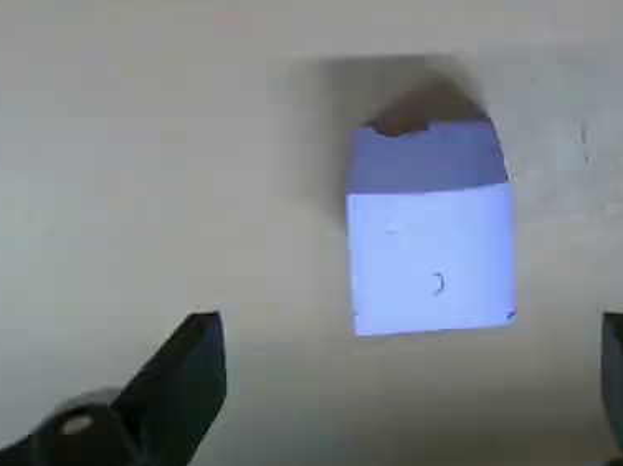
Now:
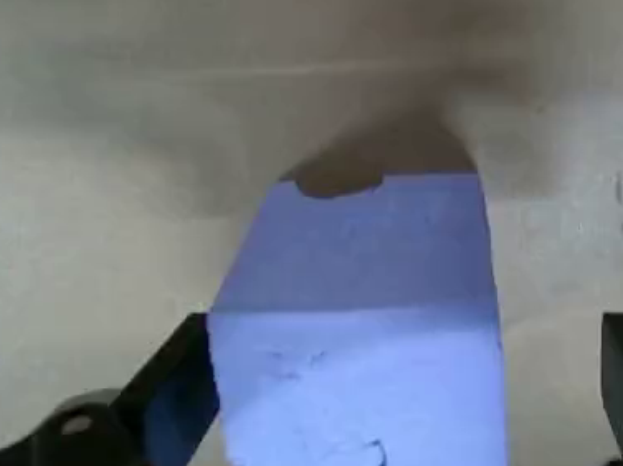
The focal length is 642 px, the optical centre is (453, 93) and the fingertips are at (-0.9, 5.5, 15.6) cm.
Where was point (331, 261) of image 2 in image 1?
[410, 171]
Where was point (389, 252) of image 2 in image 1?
[444, 165]
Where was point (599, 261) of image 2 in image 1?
[571, 181]
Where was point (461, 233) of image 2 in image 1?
[487, 155]
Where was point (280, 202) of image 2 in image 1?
[366, 140]
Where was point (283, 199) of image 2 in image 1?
[367, 137]
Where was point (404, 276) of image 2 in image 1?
[458, 177]
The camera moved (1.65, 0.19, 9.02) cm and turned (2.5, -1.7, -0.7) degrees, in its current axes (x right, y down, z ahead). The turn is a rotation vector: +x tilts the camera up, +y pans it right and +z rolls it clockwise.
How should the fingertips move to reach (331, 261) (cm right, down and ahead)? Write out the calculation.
Same point in image 1: (410, 171)
Lens distortion: small
Corrected for the turn = (410, 171) rotated by (-2.5, 1.7, 0.7) degrees = (428, 199)
Disparity in x = 428 - 331 = 97 px
Pixels from centre = 428 - 453 = -25 px
Depth = (focal length * move right - pixels from centre * move ahead) / disparity = (642 * 1.65 - (-25) * 9.02) / 97 = (1059.3 - (-225.5)) / 97 = 1284.8 / 97 = 13.2 cm
Right of the camera = (x - centre x) * depth / focal length = (331 - 453) * 13.2 / 642 = -2.5 cm
Down from the camera = (y - centre y) * depth / focal length = (261 - 93) * 13.2 / 642 = 3.5 cm
From the fingertips = (right, down, depth) - fingertips = (-2.5, 3.5, 13.2) - (-0.9, 5.5, 15.6) = (-1.6, -2.0, -2.4) cm
If I closed now, would that point be between the fingertips? no
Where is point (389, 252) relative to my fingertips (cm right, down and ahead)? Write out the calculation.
Same point in image 1: (444, 165)
Lens distortion: small
Corrected for the turn = (444, 165) rotated by (-2.5, 1.7, 0.7) degrees = (462, 194)
Disparity in x = 462 - 389 = 73 px
Pixels from centre = 462 - 453 = 9 px
Depth = (focal length * move right - pixels from centre * move ahead) / disparity = (642 * 1.65 - 9 * 9.02) / 73 = (1059.3 - 81.18) / 73 = 978.12 / 73 = 13.4 cm
Right of the camera = (x - centre x) * depth / focal length = (389 - 453) * 13.4 / 642 = -1.3 cm
Down from the camera = (y - centre y) * depth / focal length = (252 - 93) * 13.4 / 642 = 3.3 cm
From the fingertips = (right, down, depth) - fingertips = (-1.3, 3.3, 13.4) - (-0.9, 5.5, 15.6) = (-0.4, -2.2, -2.2) cm
If I closed now, would that point be between the fingertips? no
